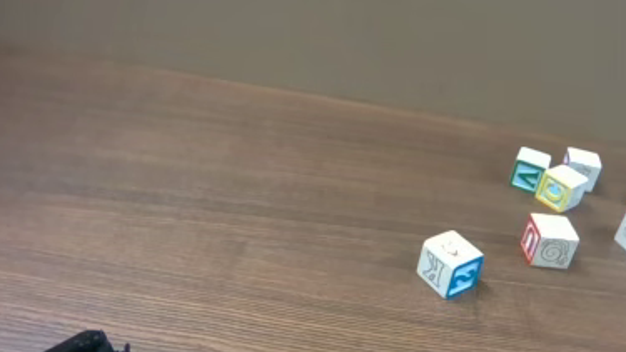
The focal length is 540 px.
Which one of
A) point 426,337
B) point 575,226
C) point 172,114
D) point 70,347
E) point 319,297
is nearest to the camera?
point 70,347

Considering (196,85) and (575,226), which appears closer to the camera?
(575,226)

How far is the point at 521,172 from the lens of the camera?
48.7 cm

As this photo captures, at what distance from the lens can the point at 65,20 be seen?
0.64 meters

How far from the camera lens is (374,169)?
497 millimetres

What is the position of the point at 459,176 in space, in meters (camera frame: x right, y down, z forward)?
(0.140, 0.000, 0.503)

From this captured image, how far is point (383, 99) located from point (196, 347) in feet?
1.28

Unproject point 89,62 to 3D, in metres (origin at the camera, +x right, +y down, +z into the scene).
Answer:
(-0.247, -0.127, 0.639)

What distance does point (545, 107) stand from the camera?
59.7cm

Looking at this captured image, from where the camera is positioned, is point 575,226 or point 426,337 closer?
point 426,337

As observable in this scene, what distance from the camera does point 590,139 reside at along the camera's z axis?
1.987ft

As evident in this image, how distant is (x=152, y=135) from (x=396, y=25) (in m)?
0.27

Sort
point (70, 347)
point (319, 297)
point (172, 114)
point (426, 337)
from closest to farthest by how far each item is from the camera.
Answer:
point (70, 347), point (426, 337), point (319, 297), point (172, 114)

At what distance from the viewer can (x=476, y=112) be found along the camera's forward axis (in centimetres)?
61.3

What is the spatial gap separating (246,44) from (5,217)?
0.31 metres

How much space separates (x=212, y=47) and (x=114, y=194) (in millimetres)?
255

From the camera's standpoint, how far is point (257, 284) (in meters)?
0.36

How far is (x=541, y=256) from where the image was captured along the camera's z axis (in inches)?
15.40

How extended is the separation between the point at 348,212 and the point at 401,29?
0.24 metres

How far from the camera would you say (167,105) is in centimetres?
56.5

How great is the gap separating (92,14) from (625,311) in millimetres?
601

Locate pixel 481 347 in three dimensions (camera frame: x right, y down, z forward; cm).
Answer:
(10.4, 10.6, 32.4)
